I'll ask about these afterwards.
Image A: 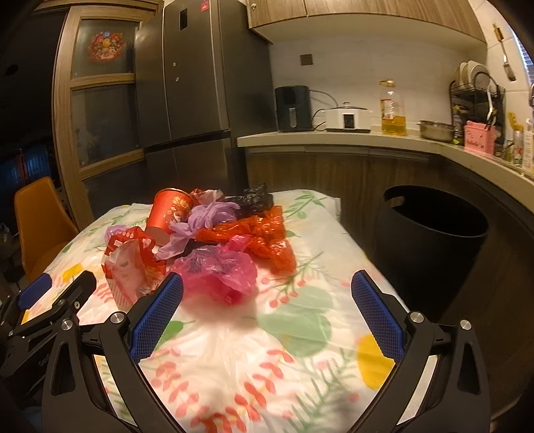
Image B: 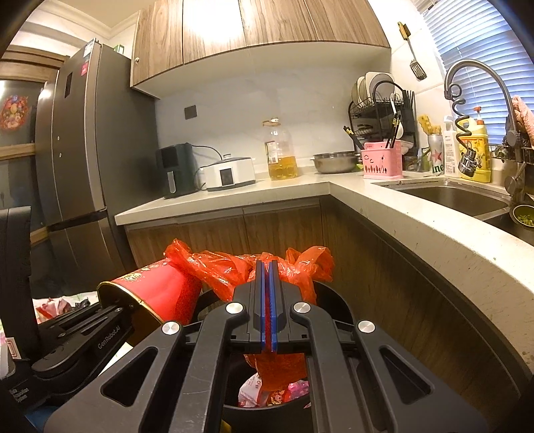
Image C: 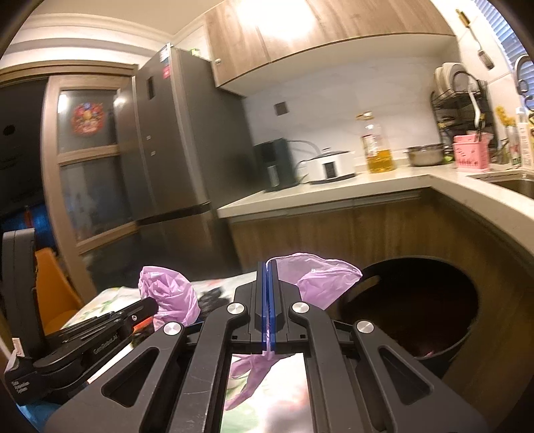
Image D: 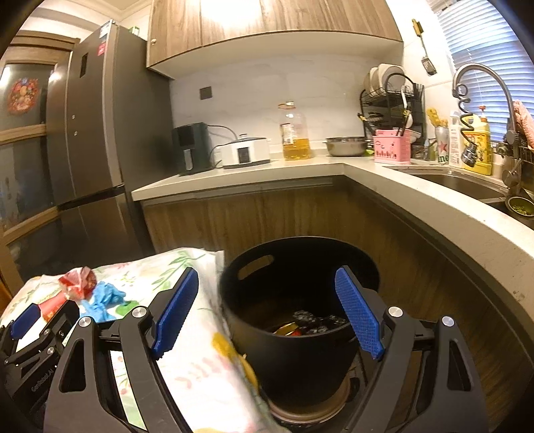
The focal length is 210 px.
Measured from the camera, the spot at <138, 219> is 89 cm away.
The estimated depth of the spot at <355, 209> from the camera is 74 cm.
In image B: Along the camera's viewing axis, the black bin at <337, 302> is 24 cm out.
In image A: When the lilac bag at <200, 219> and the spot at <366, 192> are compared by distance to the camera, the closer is the lilac bag at <200, 219>.
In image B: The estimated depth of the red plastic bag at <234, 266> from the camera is 15 cm.
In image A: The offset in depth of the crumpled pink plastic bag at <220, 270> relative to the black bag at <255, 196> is -17 cm.
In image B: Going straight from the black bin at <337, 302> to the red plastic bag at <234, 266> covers 17 cm.
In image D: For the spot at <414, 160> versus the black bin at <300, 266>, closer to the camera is the black bin at <300, 266>.
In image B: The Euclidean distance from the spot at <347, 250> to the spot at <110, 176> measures 109 cm.
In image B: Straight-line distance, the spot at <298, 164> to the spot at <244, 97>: 56 cm.
